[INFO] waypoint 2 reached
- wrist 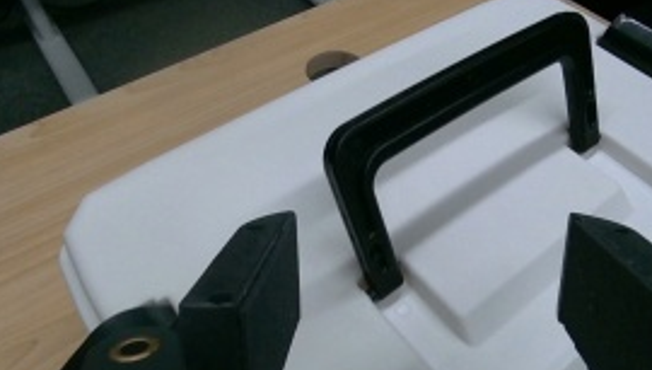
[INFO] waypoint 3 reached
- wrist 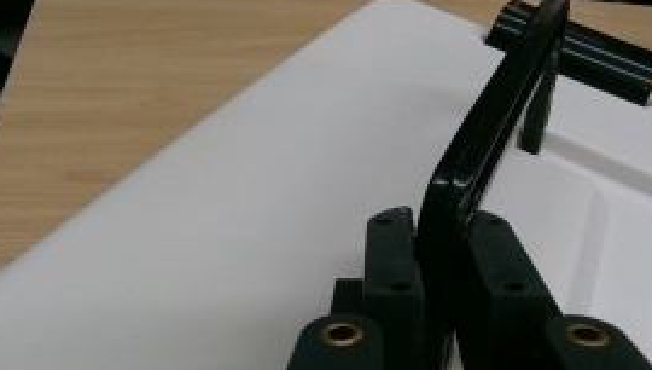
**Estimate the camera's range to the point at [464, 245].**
The camera's distance to the point at [464, 245] comes out to 0.089 m.

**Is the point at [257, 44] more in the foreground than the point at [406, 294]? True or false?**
false

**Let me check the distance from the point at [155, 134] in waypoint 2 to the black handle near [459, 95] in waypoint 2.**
Measured point to point, the point at [155, 134] in waypoint 2 and the black handle near [459, 95] in waypoint 2 are 0.302 m apart.

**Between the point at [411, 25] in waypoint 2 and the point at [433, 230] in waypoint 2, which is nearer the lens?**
Between the point at [433, 230] in waypoint 2 and the point at [411, 25] in waypoint 2, the one closer to the camera is the point at [433, 230] in waypoint 2.

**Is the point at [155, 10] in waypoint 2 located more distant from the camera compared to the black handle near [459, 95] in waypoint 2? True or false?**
true

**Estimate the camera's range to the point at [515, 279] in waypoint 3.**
The point at [515, 279] in waypoint 3 sits 0.077 m from the camera.

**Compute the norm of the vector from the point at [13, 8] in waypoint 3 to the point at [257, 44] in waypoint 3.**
Straight-line distance, the point at [13, 8] in waypoint 3 to the point at [257, 44] in waypoint 3: 1.281 m.

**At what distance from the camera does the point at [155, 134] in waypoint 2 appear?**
The camera is separated from the point at [155, 134] in waypoint 2 by 0.403 m.

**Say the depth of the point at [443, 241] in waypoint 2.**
Seen from the camera, the point at [443, 241] in waypoint 2 lies at a depth of 0.158 m.

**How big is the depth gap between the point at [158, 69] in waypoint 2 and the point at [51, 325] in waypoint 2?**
The extra depth of the point at [158, 69] in waypoint 2 over the point at [51, 325] in waypoint 2 is 1.153 m.

